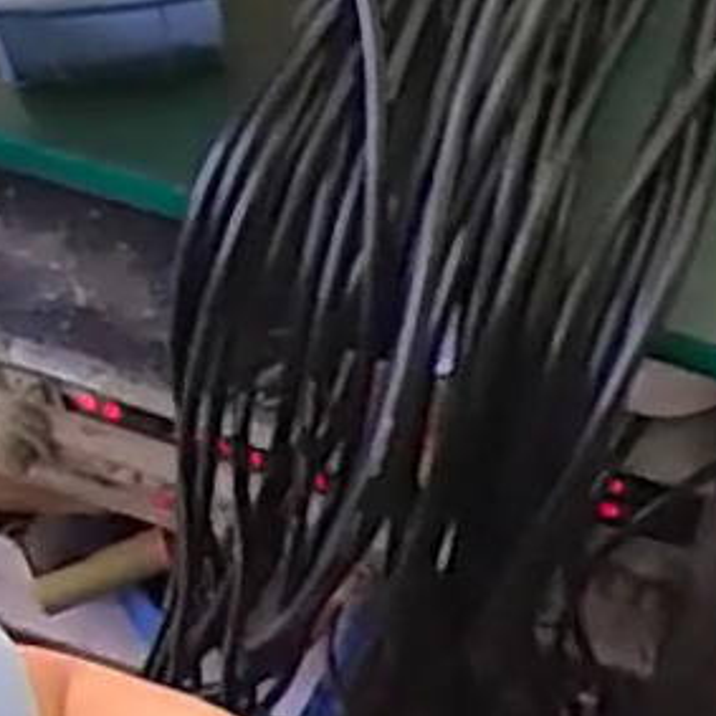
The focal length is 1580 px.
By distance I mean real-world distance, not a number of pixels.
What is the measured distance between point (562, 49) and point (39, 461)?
0.446 m

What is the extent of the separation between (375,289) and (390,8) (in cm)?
11.1

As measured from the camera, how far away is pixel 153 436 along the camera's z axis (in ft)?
2.780

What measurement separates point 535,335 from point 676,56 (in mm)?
122

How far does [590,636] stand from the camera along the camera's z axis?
89.5cm

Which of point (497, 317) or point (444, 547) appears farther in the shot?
point (444, 547)

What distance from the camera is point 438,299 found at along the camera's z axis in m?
0.578

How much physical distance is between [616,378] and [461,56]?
0.438 feet

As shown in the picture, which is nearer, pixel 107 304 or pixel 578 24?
pixel 578 24

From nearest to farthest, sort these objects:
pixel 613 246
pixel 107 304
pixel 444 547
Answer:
1. pixel 613 246
2. pixel 444 547
3. pixel 107 304

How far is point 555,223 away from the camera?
0.568 m

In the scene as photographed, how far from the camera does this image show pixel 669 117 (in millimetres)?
571

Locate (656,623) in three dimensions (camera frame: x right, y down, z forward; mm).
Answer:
(170, 151, 898)

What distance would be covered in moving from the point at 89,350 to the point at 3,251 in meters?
0.066

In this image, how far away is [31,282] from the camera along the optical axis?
0.807 meters

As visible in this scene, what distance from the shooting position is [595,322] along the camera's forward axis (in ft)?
1.895

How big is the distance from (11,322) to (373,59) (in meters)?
0.303

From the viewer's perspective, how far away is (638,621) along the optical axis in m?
0.889

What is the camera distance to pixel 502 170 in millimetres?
564

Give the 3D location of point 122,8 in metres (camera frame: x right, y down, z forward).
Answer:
(-0.085, -0.127, 0.576)

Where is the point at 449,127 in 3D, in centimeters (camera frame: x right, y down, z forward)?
(3.3, -8.5, 57.7)

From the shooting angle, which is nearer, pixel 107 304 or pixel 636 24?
pixel 636 24

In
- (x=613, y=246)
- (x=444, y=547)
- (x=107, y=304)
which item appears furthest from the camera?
(x=107, y=304)
